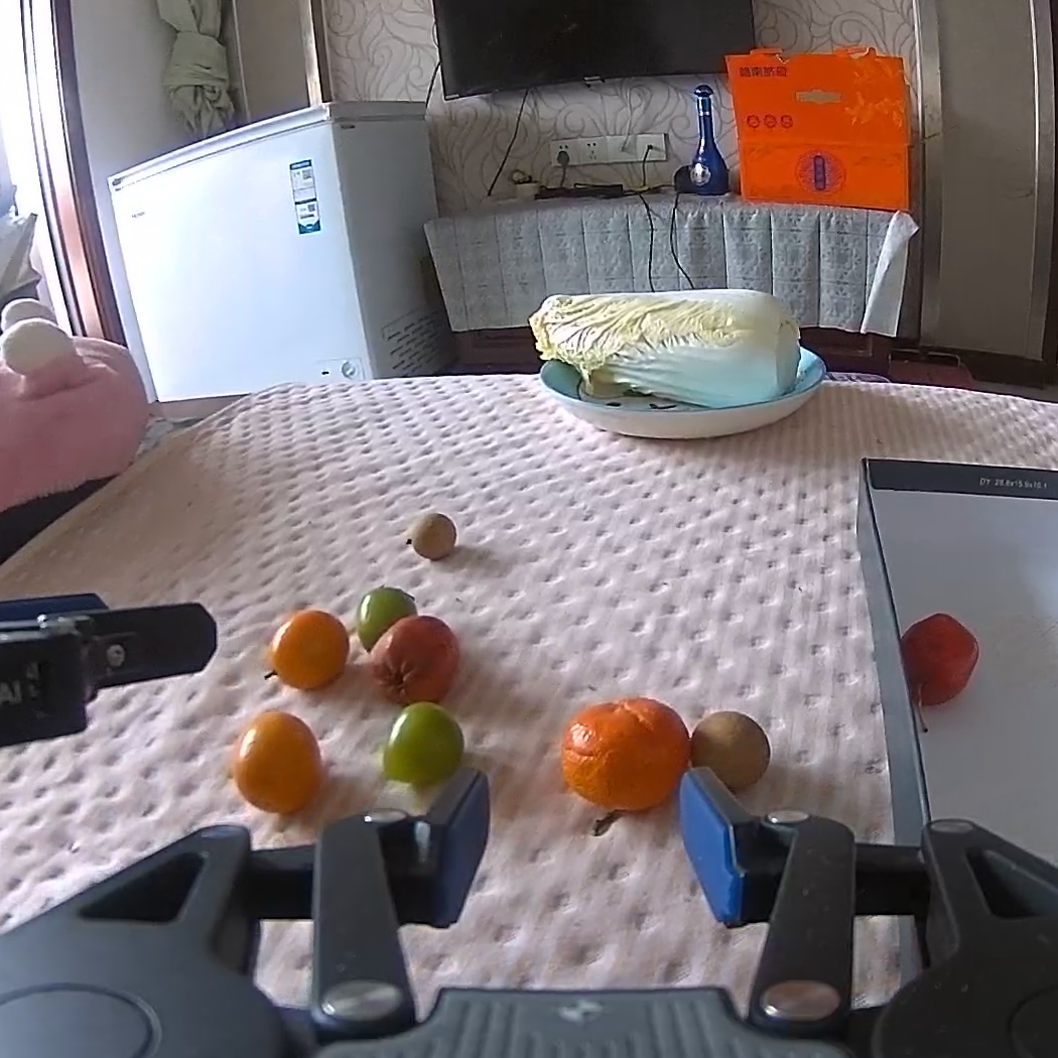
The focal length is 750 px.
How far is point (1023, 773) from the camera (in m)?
0.218
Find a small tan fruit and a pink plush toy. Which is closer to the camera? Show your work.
Small tan fruit: pixel (724, 745), depth ≈ 22.8 cm
Pink plush toy: pixel (53, 417), depth ≈ 44.3 cm
Compare the depths: 22.8 < 44.3
Closer: small tan fruit
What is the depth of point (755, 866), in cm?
9.4
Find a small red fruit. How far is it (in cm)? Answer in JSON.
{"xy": [937, 649], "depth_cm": 24.0}
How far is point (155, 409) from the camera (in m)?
0.704
